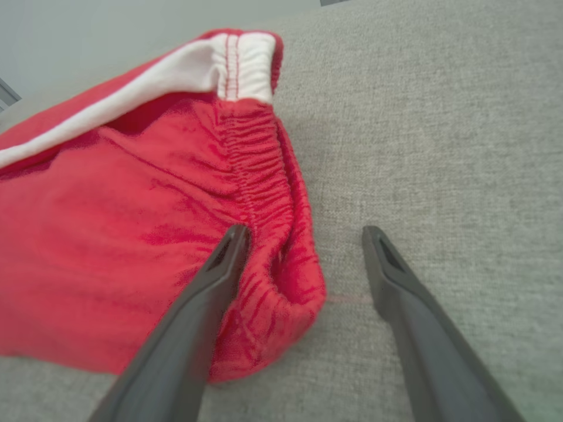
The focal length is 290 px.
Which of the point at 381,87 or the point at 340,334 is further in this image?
the point at 381,87

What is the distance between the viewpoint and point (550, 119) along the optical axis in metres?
0.10

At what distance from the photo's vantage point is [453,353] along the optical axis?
2.34 inches

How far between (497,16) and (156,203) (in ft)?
0.62

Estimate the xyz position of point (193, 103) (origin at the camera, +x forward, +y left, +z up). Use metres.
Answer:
(0.116, 0.035, 0.043)

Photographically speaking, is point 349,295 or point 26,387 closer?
point 349,295

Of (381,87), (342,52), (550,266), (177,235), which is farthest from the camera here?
(342,52)

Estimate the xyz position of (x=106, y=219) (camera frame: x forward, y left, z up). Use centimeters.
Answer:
(11.9, 7.0, -0.3)

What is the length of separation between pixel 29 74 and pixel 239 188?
1.06m

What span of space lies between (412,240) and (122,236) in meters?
0.11

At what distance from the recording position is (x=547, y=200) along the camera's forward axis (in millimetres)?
81

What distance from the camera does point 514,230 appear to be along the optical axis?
7.9 cm

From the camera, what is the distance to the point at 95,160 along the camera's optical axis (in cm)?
12.6

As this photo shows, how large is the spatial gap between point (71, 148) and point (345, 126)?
0.418 ft

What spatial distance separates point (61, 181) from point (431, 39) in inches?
7.52

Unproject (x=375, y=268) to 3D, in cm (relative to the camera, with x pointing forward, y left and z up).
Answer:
(8.2, -2.7, -1.7)

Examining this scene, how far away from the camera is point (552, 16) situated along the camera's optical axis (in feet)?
0.42

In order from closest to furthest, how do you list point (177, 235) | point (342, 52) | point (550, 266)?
point (550, 266)
point (177, 235)
point (342, 52)

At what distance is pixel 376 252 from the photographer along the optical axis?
0.08 m

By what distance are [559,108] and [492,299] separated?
0.08 meters

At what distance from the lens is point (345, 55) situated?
161 mm

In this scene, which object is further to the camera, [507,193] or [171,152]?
[171,152]

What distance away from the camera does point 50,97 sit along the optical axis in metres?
0.33
